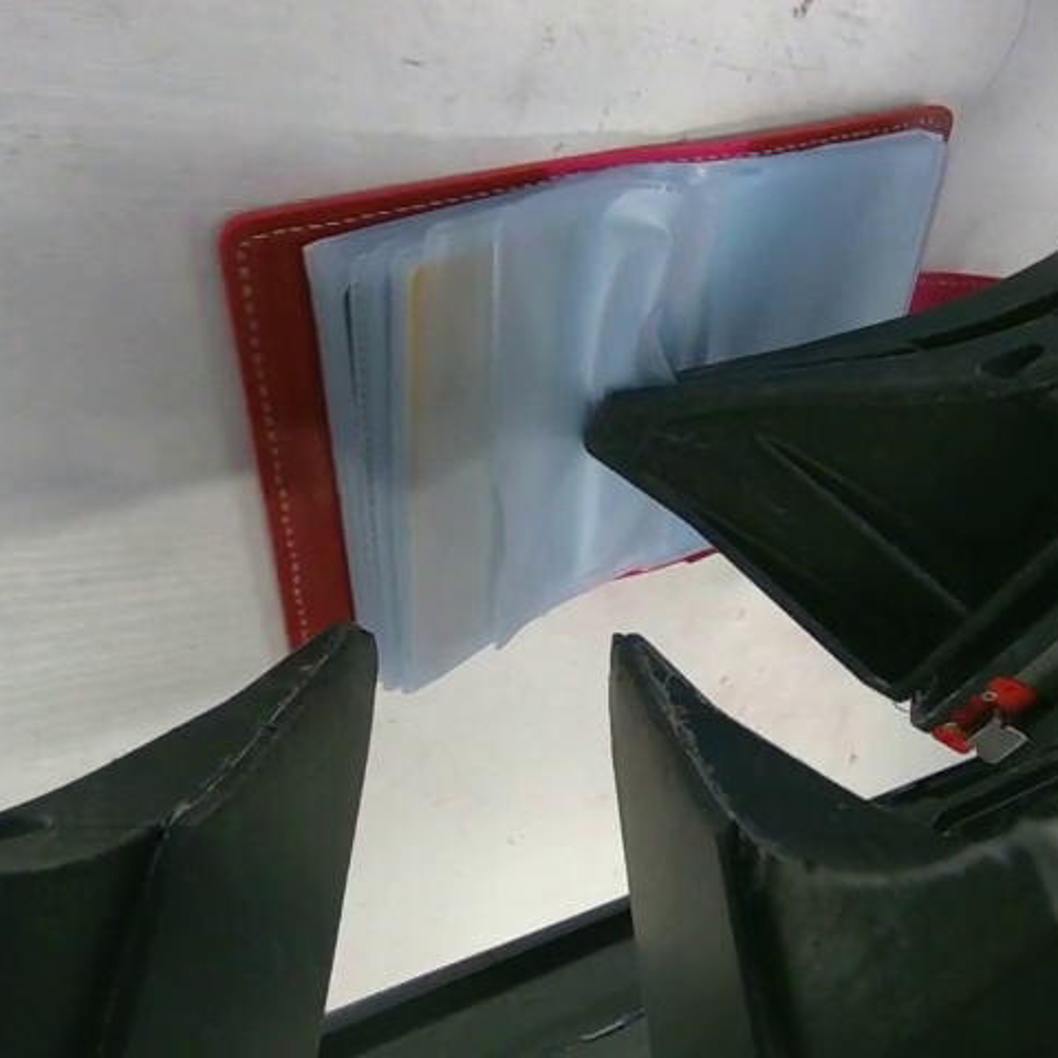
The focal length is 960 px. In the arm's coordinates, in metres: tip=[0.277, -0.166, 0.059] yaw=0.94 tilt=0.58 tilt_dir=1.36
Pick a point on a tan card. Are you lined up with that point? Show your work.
Tan card: at (439, 408)
Where the gripper would land: (368, 499)
Offset right in the image ~ 0.015 m
Offset up in the image ~ 0.015 m
Image right, in the arm's axes = (cos(yaw), sin(yaw)) = (cos(0.94), sin(0.94)) = (0.590, 0.808)
Image up, in the arm's axes = (-sin(yaw), cos(yaw)) = (-0.808, 0.590)
Move = offset right * image right + offset up * image up = 0.015 * (0.590, 0.808) + 0.015 * (-0.808, 0.590) = (-0.003, 0.021) m
New position = tip + move = (0.277, -0.166) + (-0.003, 0.021) = (0.274, -0.145) m
Distance to move = sqrt((-0.003)**2 + 0.021**2) = 0.021 m
Lined up (within 0.02 m)? 0.021 >= 0.02, so no
